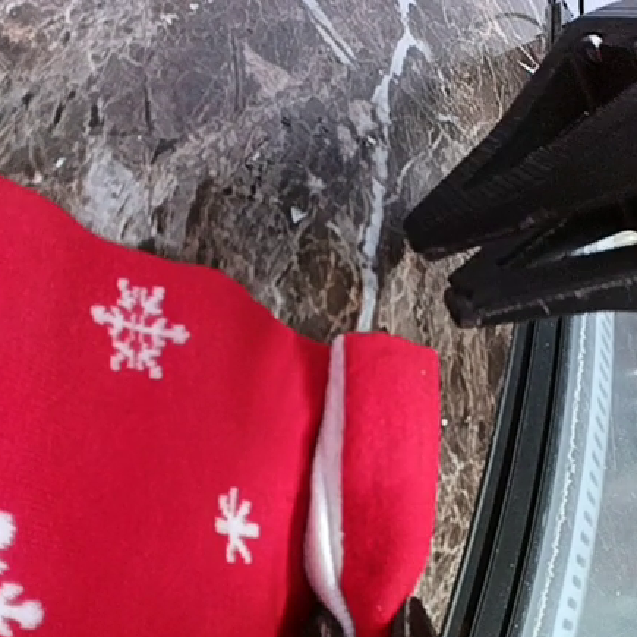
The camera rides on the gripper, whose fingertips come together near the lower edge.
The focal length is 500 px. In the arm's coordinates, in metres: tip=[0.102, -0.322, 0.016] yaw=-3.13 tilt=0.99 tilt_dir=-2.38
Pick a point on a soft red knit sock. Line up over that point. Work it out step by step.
Soft red knit sock: pixel (114, 527)
Where the gripper would land: (349, 611)
Offset right in the picture ~ -0.048 m
Offset up in the picture ~ 0.022 m
Picture right, in the arm's axes = (cos(yaw), sin(yaw)) = (cos(-3.13), sin(-3.13)) = (-1.000, -0.012)
Picture up, in the arm's axes = (-sin(yaw), cos(yaw)) = (0.012, -1.000)
Move = offset right * picture right + offset up * picture up = -0.048 * (-1.000, -0.012) + 0.022 * (0.012, -1.000) = (0.048, -0.021) m
Goal = tip + move = (0.102, -0.322) + (0.048, -0.021) = (0.150, -0.343) m
Length of the move = sqrt(0.048**2 + (-0.021)**2) = 0.052 m
Lined up before the move (within 0.02 m)? 0.052 >= 0.02, so no
